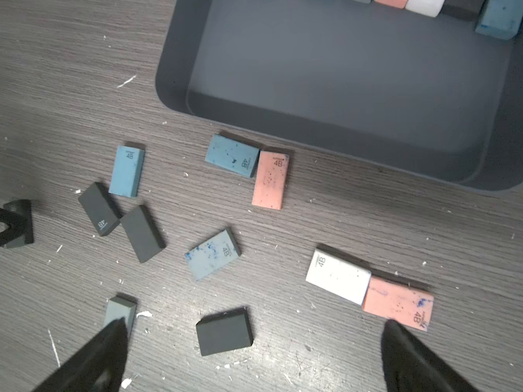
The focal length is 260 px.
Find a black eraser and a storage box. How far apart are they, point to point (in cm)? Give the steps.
Black eraser: at (223, 331), depth ≈ 21.9 cm
Storage box: at (343, 80), depth ≈ 22.1 cm
Difference across the image ≈ 22.0 cm
Depth difference = 22.1 - 21.9 = 0.2 cm
Distance = √(difference across the image² + depth difference²) = √(22.0² + 0.2²) = 22.0 cm
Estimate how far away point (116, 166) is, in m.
0.255
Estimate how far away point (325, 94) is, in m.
0.224
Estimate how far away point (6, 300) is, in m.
0.281
